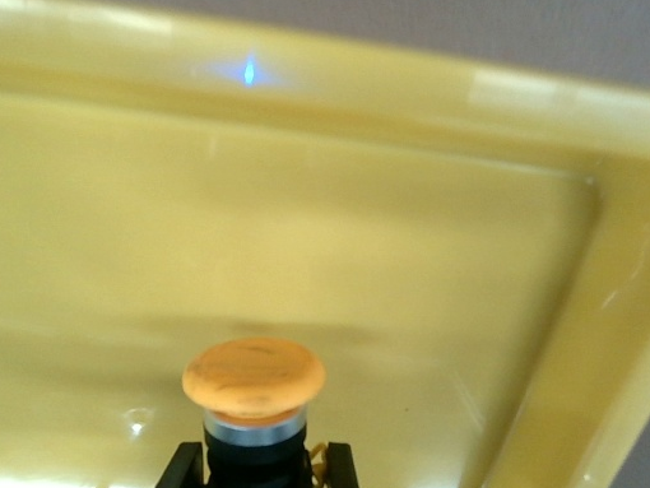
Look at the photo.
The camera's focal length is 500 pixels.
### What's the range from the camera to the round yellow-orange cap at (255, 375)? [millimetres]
approximately 141 mm

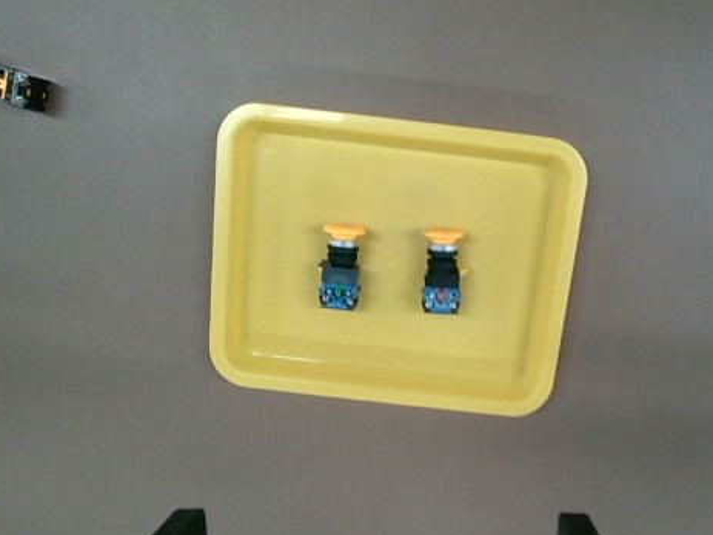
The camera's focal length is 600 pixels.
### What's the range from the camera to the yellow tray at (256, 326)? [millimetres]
approximately 594 mm

